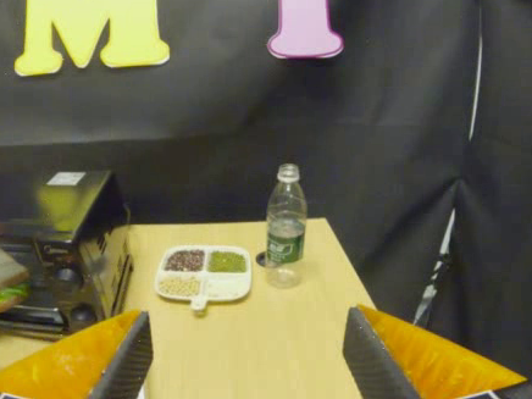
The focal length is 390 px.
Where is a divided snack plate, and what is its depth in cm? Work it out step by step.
Location: (187, 281)
Edge pixels: (156, 275), (250, 280)
Size in the image = √((250 - 156)² + (280 - 275)²) = 94 px
Real size ≈ 15.7 cm
Depth = focal length × real size / size in the image = 390 × 15.7 / 94 = 65.1 cm
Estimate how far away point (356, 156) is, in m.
0.826
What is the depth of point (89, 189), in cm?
54.3
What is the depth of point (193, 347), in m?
0.476
